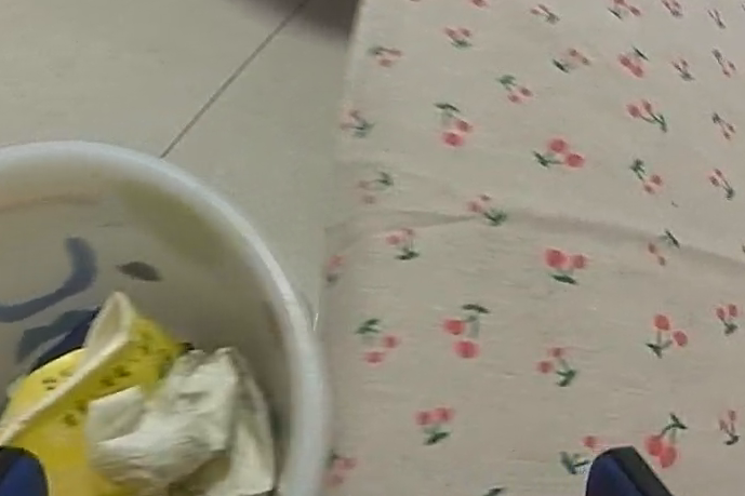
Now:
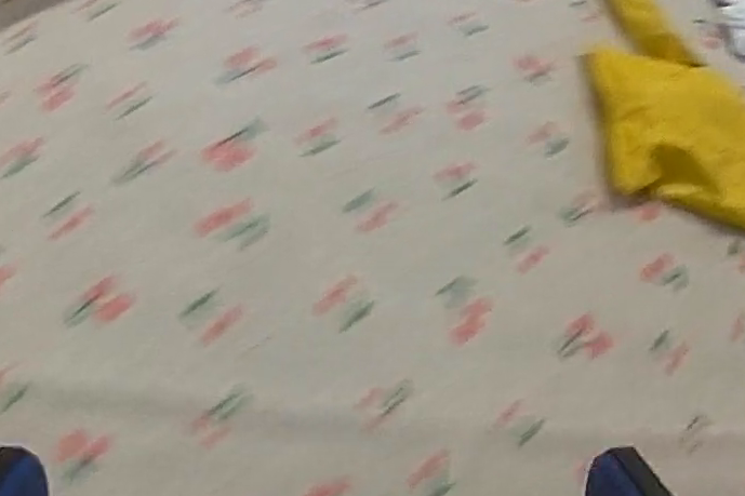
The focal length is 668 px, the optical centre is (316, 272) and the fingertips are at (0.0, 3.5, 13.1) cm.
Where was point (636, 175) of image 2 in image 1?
out of view
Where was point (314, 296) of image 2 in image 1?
[702, 176]
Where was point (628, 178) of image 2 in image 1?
out of view
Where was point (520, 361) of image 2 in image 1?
out of view
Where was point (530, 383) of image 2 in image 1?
out of view
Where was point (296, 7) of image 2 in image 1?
out of view
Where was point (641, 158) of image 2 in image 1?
out of view
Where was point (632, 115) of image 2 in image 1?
out of view
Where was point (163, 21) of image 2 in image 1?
out of view
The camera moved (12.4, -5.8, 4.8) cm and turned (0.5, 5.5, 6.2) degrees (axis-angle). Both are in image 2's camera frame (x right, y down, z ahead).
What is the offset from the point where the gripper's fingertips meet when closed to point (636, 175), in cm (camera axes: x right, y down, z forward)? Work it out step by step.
In image 1: out of view, so can't triangulate
Depth by eye ≈ 21.4 cm
Right of the camera ≈ 11.3 cm
Down from the camera ≈ -3.4 cm
Offset = (right, down, depth) - fingertips = (11.3, -3.4, 21.4) - (0.0, 3.5, 13.1) = (11.3, -6.9, 8.3) cm
Would closing now pinch that exact spot? no
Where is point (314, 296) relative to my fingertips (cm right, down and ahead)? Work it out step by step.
In image 1: (702, 176)
Lens distortion: too large to triangulate
Depth by eye ≈ 19.4 cm
Right of the camera = (x - centre x) · depth / focal length = (314 - 316) · 19.4 / 668 = -0.1 cm
Down from the camera = (y - centre y) · depth / focal length = (296 - 272) · 19.4 / 668 = 0.7 cm
Offset = (right, down, depth) - fingertips = (-0.1, 0.7, 19.4) - (0.0, 3.5, 13.1) = (-0.1, -2.8, 6.3) cm
Would closing now pinch that exact spot? no
